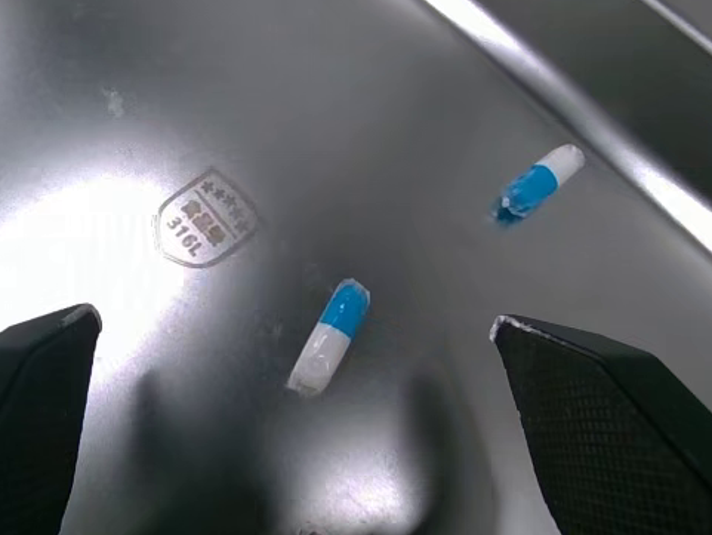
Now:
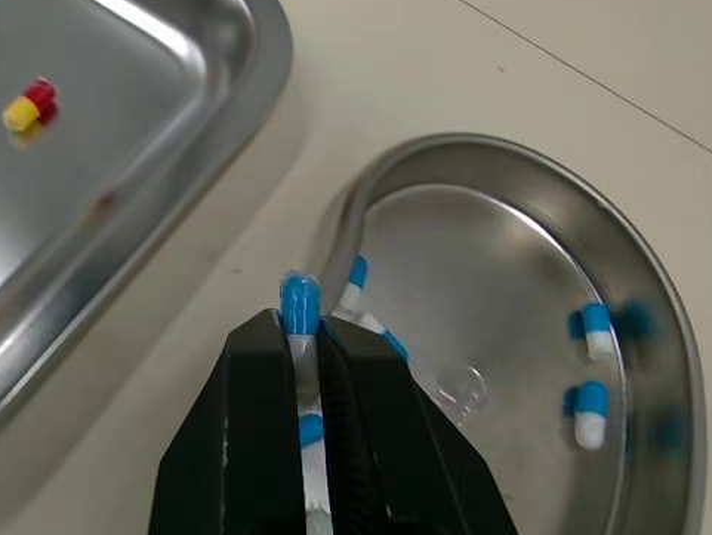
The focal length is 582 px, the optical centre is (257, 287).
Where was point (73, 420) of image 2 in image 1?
out of view
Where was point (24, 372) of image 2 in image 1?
out of view
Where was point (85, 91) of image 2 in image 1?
hidden
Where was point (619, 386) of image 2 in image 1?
out of view
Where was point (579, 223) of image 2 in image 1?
out of view
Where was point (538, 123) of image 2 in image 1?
out of view
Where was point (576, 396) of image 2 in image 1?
out of view
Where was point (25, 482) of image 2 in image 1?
out of view
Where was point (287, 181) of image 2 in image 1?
out of view
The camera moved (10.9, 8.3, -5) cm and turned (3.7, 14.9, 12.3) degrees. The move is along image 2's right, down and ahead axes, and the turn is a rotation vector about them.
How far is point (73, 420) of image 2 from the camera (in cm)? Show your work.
Same point in image 1: out of view, so can't triangulate
Depth ≈ 14.7 cm
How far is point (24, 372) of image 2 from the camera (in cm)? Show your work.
Same point in image 1: out of view, so can't triangulate
Depth ≈ 13.0 cm
